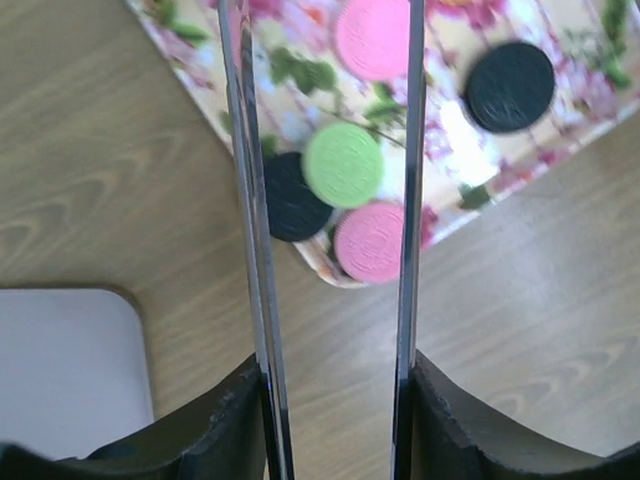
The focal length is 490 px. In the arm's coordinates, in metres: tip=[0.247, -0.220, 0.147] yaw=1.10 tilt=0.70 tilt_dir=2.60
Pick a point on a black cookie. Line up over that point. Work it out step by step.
Black cookie: at (510, 86)
Where the gripper would land: (326, 288)
Error right in the image ≈ 0.098 m
Error up in the image ≈ 0.108 m
Image right, in the arm's axes = (cos(yaw), sin(yaw)) = (cos(1.10), sin(1.10)) = (0.454, 0.891)
Image up, in the arm's axes = (-sin(yaw), cos(yaw)) = (-0.891, 0.454)
Move = error right × image right + error up × image up = 0.098 × (0.454, 0.891) + 0.108 × (-0.891, 0.454) = (-0.052, 0.136) m
Target = tip + move = (0.247, -0.220) + (-0.052, 0.136) = (0.195, -0.084) m
Length of the move = √((-0.052)² + 0.136²) = 0.146 m
Lined up before moving (within 0.02 m)? 0.146 ≥ 0.02, so no
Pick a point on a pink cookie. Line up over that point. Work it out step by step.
Pink cookie: at (372, 27)
Where the gripper would land: (326, 288)
Error right in the image ≈ 0.025 m
Error up in the image ≈ 0.137 m
Image right, in the arm's axes = (cos(yaw), sin(yaw)) = (cos(1.10), sin(1.10)) = (0.454, 0.891)
Image up, in the arm's axes = (-sin(yaw), cos(yaw)) = (-0.891, 0.454)
Move = error right × image right + error up × image up = 0.025 × (0.454, 0.891) + 0.137 × (-0.891, 0.454) = (-0.111, 0.084) m
Target = tip + move = (0.247, -0.220) + (-0.111, 0.084) = (0.136, -0.136) m
Length of the move = √((-0.111)² + 0.084²) = 0.139 m
Lined up before moving (within 0.02 m)? 0.139 ≥ 0.02, so no
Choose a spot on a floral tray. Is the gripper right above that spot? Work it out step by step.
Floral tray: at (595, 42)
Where the gripper would land: (326, 288)
Error right in the image ≈ 0.151 m
Error up in the image ≈ 0.134 m
Image right, in the arm's axes = (cos(yaw), sin(yaw)) = (cos(1.10), sin(1.10)) = (0.454, 0.891)
Image up, in the arm's axes = (-sin(yaw), cos(yaw)) = (-0.891, 0.454)
Move = error right × image right + error up × image up = 0.151 × (0.454, 0.891) + 0.134 × (-0.891, 0.454) = (-0.051, 0.195) m
Target = tip + move = (0.247, -0.220) + (-0.051, 0.195) = (0.196, -0.025) m
Length of the move = √((-0.051)² + 0.195²) = 0.202 m
Lined up (within 0.02 m)? 0.202 ≥ 0.02, so no
